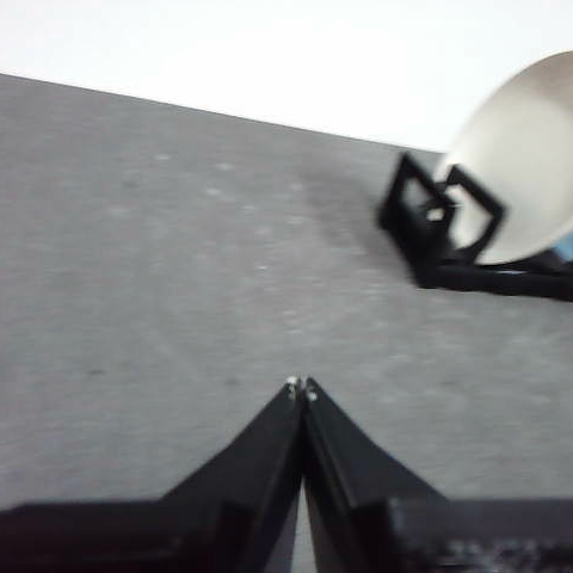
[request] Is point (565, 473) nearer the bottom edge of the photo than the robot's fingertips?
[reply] Yes.
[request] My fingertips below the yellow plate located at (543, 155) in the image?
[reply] Yes.
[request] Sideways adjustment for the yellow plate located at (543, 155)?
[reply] Right 21.9 centimetres.
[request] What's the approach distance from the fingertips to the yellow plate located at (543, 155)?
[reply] 38.7 centimetres.
